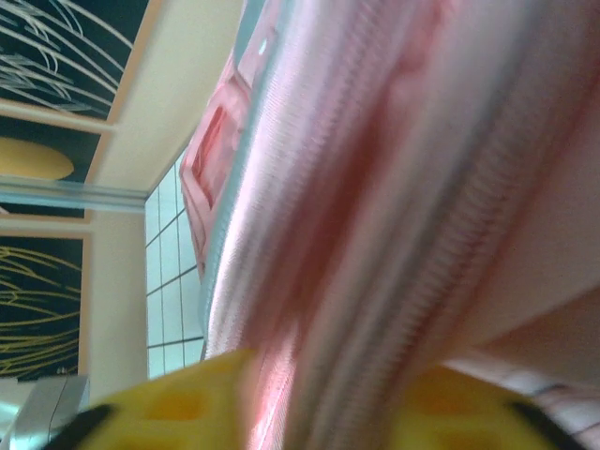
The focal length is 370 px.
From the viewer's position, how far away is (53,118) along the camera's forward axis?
1.805 ft

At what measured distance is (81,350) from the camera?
0.707 m

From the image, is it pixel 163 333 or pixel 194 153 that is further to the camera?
pixel 163 333

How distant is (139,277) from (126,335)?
0.119 m

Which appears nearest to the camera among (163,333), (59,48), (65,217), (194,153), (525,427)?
(525,427)

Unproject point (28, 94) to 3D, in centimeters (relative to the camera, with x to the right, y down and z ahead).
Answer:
(-36.7, -18.3, 49.6)

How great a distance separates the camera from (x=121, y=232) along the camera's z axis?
31.87 inches

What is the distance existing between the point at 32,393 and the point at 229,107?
0.244 m

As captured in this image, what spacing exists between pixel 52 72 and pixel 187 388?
21.15 inches

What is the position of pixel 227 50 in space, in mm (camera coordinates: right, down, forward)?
(-89, -220, 453)

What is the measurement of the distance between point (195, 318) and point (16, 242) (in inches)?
17.52

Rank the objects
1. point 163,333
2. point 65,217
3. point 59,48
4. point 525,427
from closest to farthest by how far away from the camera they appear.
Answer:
1. point 525,427
2. point 59,48
3. point 163,333
4. point 65,217

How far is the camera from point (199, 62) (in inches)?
18.51

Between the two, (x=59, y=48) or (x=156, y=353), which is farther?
(x=156, y=353)

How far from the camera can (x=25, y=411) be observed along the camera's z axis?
0.160 m

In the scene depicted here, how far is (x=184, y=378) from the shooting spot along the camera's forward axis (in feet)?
0.265

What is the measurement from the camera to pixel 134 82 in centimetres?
49.8

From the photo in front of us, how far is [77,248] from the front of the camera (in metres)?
0.755

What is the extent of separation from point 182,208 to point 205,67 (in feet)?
0.728

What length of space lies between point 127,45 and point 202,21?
100mm

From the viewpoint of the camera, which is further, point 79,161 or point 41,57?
point 79,161

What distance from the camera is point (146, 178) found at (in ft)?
2.525

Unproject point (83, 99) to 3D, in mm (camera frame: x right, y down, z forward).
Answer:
(-305, -183, 519)
